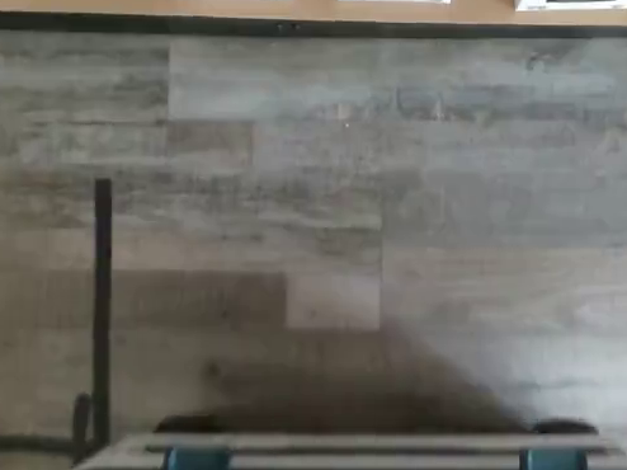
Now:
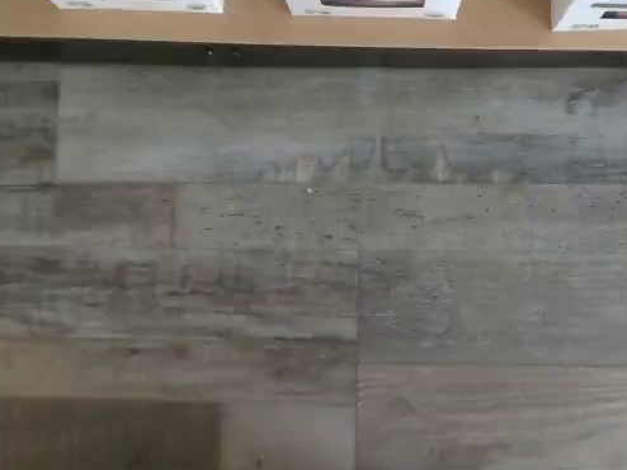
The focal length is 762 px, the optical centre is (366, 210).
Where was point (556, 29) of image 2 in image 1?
[518, 10]
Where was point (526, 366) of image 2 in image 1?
[498, 246]
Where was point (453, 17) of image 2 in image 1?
[448, 1]
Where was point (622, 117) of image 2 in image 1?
[566, 73]
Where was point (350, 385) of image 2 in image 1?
[377, 261]
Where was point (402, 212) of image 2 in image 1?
[412, 140]
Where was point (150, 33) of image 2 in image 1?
[240, 13]
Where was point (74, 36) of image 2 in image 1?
[189, 15]
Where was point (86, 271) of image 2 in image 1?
[190, 182]
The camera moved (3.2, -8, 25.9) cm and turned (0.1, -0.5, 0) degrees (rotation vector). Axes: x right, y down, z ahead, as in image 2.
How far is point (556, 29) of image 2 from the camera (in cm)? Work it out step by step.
Same point in image 1: (518, 10)
Lens distortion: small
With the camera's turn undone = (518, 10) rotated by (-0.1, 0.5, 0) degrees = (525, 11)
Shift in x = 525 - 556 = -31 px
Pixels from centre = 525 - 366 = 159 px
Depth = (focal length * move right - pixels from centre * move ahead) / shift = (762 * 3.2 - 159 * 25.9) / (-31) = (2438.4 - 4118.1) / (-31) = -1679.7 / (-31) = 54.2 cm
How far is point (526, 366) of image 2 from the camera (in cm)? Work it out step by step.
Same point in image 1: (498, 246)
Lens distortion: small
With the camera's turn undone = (498, 246) rotated by (-0.1, 0.5, 0) degrees = (505, 247)
Shift in y = 247 - 366 = -119 px
Pixels from centre = 247 - 210 = 37 px
Depth = (focal length * move down - pixels from centre * move ahead) / shift = (762 * (-8) - 37 * 25.9) / (-119) = (-6096 - 958.3) / (-119) = -7054.3 / (-119) = 59.3 cm
